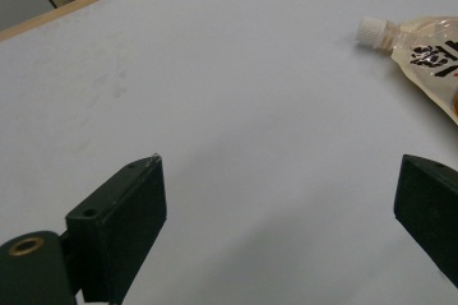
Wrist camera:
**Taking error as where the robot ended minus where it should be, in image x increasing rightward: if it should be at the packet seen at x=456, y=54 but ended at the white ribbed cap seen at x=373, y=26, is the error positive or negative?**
Negative.

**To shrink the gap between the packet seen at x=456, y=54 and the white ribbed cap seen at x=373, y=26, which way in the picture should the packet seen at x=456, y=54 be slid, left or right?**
Left.

